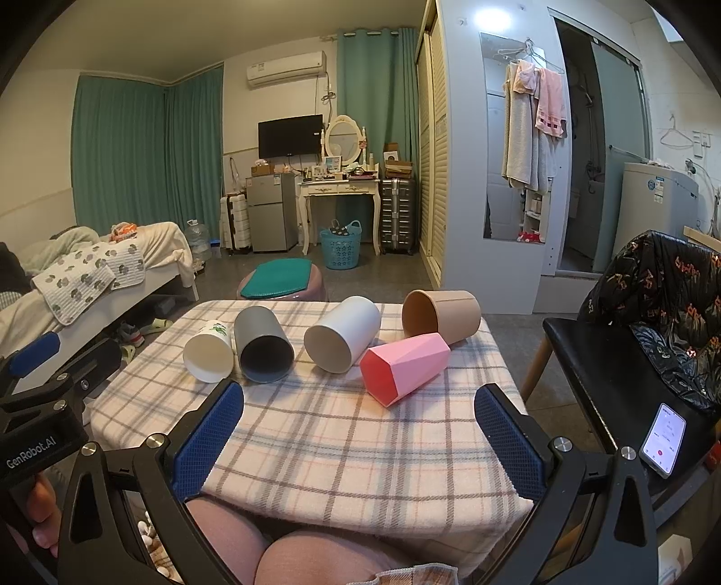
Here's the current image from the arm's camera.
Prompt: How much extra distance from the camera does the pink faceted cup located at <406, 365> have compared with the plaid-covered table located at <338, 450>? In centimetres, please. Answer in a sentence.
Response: Subtracting the depth of the plaid-covered table located at <338, 450> from that of the pink faceted cup located at <406, 365> gives 3.7 centimetres.

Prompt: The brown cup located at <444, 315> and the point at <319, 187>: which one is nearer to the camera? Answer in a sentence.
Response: From the camera's viewpoint, the closer of the brown cup located at <444, 315> and the point at <319, 187> is the brown cup located at <444, 315>.

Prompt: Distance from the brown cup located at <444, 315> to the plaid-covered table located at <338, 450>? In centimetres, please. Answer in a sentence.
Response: The vector from the plaid-covered table located at <338, 450> to the brown cup located at <444, 315> has a length of 20.5 centimetres.

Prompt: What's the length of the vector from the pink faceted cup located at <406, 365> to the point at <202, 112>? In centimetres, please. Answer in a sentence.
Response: The actual distance between the pink faceted cup located at <406, 365> and the point at <202, 112> is close to 383.5 centimetres.

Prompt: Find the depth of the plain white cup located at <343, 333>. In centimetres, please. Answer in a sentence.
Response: The image puts the plain white cup located at <343, 333> at a depth of 32.2 centimetres.

